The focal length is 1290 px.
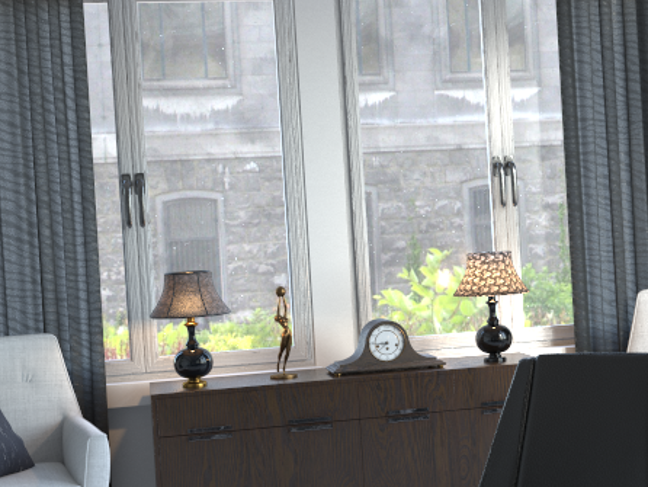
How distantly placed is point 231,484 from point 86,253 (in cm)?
98

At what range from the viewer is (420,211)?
5.00 m

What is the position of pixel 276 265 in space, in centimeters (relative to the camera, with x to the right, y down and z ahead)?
(-18, 8, 492)

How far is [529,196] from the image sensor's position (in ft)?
16.6

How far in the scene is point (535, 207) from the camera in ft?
16.6

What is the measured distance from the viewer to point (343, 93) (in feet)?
16.2

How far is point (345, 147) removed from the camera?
4939 mm

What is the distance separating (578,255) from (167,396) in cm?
167

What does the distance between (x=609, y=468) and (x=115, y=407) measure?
2.46m

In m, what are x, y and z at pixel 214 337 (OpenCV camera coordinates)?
(-0.41, 0.36, 4.89)

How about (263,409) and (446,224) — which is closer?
(263,409)

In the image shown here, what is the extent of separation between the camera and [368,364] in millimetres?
4536

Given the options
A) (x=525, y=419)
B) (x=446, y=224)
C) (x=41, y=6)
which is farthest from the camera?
(x=446, y=224)

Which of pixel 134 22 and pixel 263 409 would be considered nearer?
pixel 263 409

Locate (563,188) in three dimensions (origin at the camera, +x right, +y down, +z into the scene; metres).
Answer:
(0.95, -0.22, 5.08)

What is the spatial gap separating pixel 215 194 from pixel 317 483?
1.17m

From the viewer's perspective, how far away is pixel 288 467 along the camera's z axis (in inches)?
174

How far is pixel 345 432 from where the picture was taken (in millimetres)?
4440

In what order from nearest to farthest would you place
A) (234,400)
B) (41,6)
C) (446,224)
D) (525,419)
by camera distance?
1. (525,419)
2. (234,400)
3. (41,6)
4. (446,224)

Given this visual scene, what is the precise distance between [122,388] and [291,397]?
0.70 meters

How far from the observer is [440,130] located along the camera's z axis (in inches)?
197

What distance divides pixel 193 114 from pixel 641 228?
1.78m
